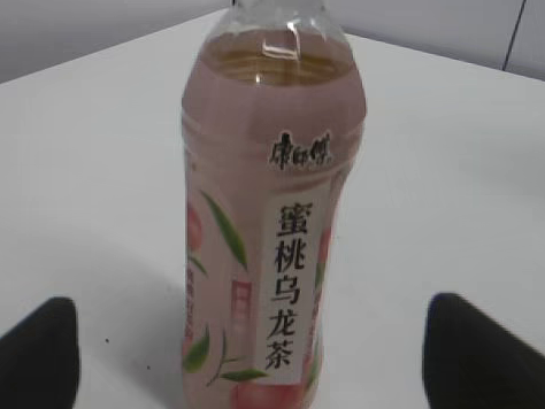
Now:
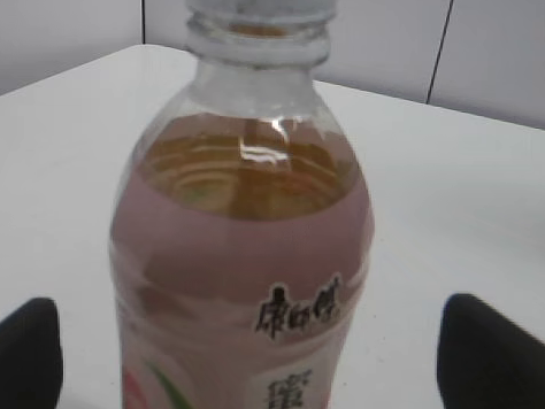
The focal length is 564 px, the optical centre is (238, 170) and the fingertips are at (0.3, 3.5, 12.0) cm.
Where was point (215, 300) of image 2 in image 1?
[243, 138]
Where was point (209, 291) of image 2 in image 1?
[240, 132]
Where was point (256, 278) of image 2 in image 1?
[271, 125]
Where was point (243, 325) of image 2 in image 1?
[261, 157]
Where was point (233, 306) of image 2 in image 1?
[255, 143]
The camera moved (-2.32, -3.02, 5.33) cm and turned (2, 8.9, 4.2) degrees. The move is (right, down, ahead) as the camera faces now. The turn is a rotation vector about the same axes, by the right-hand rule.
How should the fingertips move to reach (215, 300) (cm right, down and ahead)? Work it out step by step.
In image 1: (243, 138)
Lens distortion: small
Without the rotation = (243, 138) rotated by (-2, -8.9, -4.2) degrees = (153, 160)
Shift in y = 160 − 300 = -140 px
Pixels from centre = 160 − 170 = -10 px
Depth = (focal length × move down − pixels from centre × move ahead) / shift = (564 × (-3.02) − (-10) × 5.33) / (-140) = (-1703.28 − (-53.3)) / (-140) = -1649.98 / (-140) = 11.8 cm
Right of the camera = (x − centre x) × depth / focal length = (215 − 238) × 11.8 / 564 = -0.5 cm
Down from the camera = (y − centre y) × depth / focal length = (300 − 170) × 11.8 / 564 = 2.7 cm
From the fingertips = (right, down, depth) − fingertips = (-0.5, 2.7, 11.8) − (0.3, 3.5, 12.0) = (-0.8, -0.8, -0.2) cm
Between the fingers? yes
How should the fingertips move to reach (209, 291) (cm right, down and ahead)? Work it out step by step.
In image 1: (240, 132)
Lens distortion: small
Without the rotation = (240, 132) rotated by (-2, -8.9, -4.2) degrees = (150, 155)
Shift in y = 155 − 291 = -136 px
Pixels from centre = 155 − 170 = -15 px
Depth = (focal length × move down − pixels from centre × move ahead) / shift = (564 × (-3.02) − (-15) × 5.33) / (-136) = (-1703.28 − (-79.95)) / (-136) = -1623.33 / (-136) = 11.9 cm
Right of the camera = (x − centre x) × depth / focal length = (209 − 238) × 11.9 / 564 = -0.6 cm
Down from the camera = (y − centre y) × depth / focal length = (291 − 170) × 11.9 / 564 = 2.6 cm
From the fingertips = (right, down, depth) − fingertips = (-0.6, 2.6, 11.9) − (0.3, 3.5, 12.0) = (-0.9, -0.9, -0.1) cm
Between the fingers? yes
